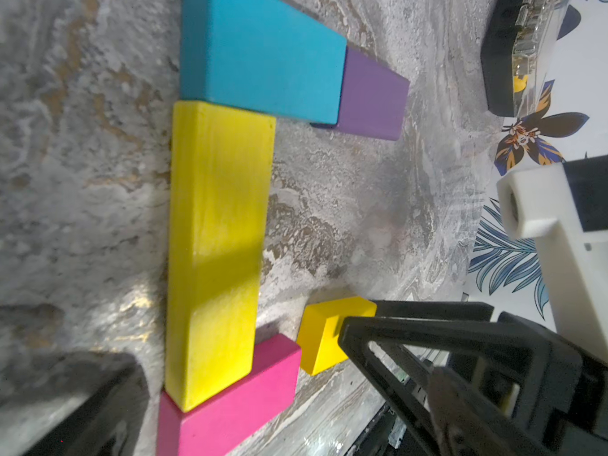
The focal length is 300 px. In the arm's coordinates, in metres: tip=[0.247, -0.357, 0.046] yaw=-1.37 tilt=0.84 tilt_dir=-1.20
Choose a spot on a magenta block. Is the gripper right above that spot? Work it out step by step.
Magenta block: pixel (228, 420)
Where the gripper would land: (242, 350)
Error right in the picture ≈ -0.008 m
Error up in the picture ≈ -0.025 m
Picture right, in the arm's axes = (cos(yaw), sin(yaw)) = (cos(-1.37), sin(-1.37)) = (0.199, -0.980)
Picture up, in the arm's axes = (-sin(yaw), cos(yaw)) = (0.980, 0.199)
Move = error right × picture right + error up × picture up = -0.008 × (0.199, -0.980) + (-0.025) × (0.980, 0.199) = (-0.026, 0.003) m
New position = tip + move = (0.247, -0.357) + (-0.026, 0.003) = (0.221, -0.354) m
Distance to move = √((-0.026)² + 0.003²) = 0.026 m
Lined up (within 0.02 m)? 0.026 ≥ 0.02, so no
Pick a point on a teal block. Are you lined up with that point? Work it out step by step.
Teal block: pixel (262, 50)
Where the gripper would land: (242, 350)
Error right in the picture ≈ 0.011 m
Error up in the picture ≈ 0.092 m
Picture right, in the arm's axes = (cos(yaw), sin(yaw)) = (cos(-1.37), sin(-1.37)) = (0.199, -0.980)
Picture up, in the arm's axes = (-sin(yaw), cos(yaw)) = (0.980, 0.199)
Move = error right × picture right + error up × picture up = 0.011 × (0.199, -0.980) + 0.092 × (0.980, 0.199) = (0.092, 0.008) m
New position = tip + move = (0.247, -0.357) + (0.092, 0.008) = (0.339, -0.349) m
Distance to move = √(0.092² + 0.008²) = 0.092 m
Lined up (within 0.02 m)? 0.092 ≥ 0.02, so no
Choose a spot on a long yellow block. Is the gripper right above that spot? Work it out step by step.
Long yellow block: pixel (221, 239)
Where the gripper would land: (242, 350)
Error right in the picture ≈ -0.006 m
Error up in the picture ≈ 0.043 m
Picture right, in the arm's axes = (cos(yaw), sin(yaw)) = (cos(-1.37), sin(-1.37)) = (0.199, -0.980)
Picture up, in the arm's axes = (-sin(yaw), cos(yaw)) = (0.980, 0.199)
Move = error right × picture right + error up × picture up = -0.006 × (0.199, -0.980) + 0.043 × (0.980, 0.199) = (0.041, 0.014) m
New position = tip + move = (0.247, -0.357) + (0.041, 0.014) = (0.288, -0.343) m
Distance to move = √(0.041² + 0.014²) = 0.043 m
Lined up (within 0.02 m)? 0.043 ≥ 0.02, so no
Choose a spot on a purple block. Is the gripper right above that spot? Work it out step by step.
Purple block: pixel (372, 95)
Where the gripper would land: (242, 350)
Error right in the picture ≈ 0.077 m
Error up in the picture ≈ 0.081 m
Picture right, in the arm's axes = (cos(yaw), sin(yaw)) = (cos(-1.37), sin(-1.37)) = (0.199, -0.980)
Picture up, in the arm's axes = (-sin(yaw), cos(yaw)) = (0.980, 0.199)
Move = error right × picture right + error up × picture up = 0.077 × (0.199, -0.980) + 0.081 × (0.980, 0.199) = (0.095, -0.059) m
New position = tip + move = (0.247, -0.357) + (0.095, -0.059) = (0.342, -0.416) m
Distance to move = √(0.095² + (-0.059)²) = 0.112 m
Lined up (within 0.02 m)? 0.112 ≥ 0.02, so no
